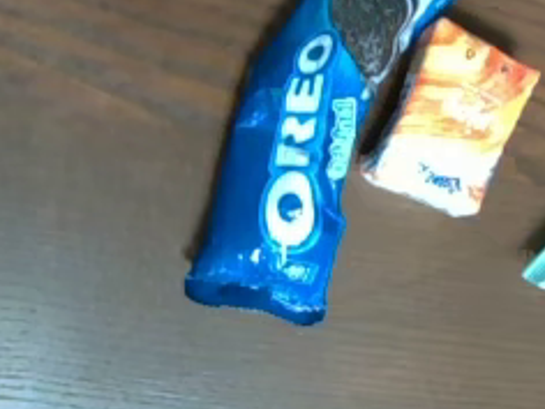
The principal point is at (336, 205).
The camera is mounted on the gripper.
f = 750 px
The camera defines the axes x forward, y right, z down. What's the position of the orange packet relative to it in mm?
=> [315, 53, -50]
